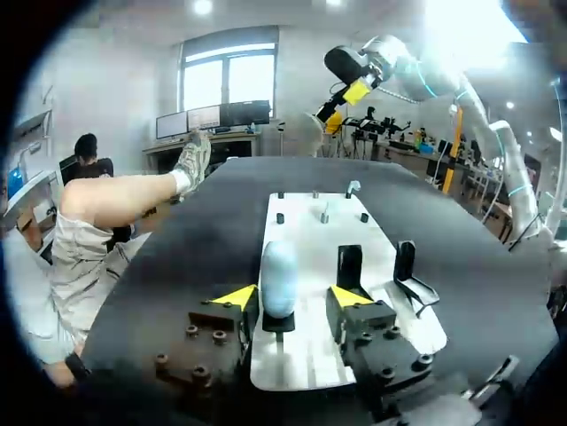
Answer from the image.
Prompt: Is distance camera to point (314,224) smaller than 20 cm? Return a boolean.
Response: false

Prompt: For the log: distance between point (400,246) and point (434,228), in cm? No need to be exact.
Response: 17 cm

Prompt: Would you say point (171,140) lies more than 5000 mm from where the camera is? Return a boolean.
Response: false

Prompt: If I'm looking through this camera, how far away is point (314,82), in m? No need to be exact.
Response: 2.13 m

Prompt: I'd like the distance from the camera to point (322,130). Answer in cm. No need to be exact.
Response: 114 cm

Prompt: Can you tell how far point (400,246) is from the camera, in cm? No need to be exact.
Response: 15 cm

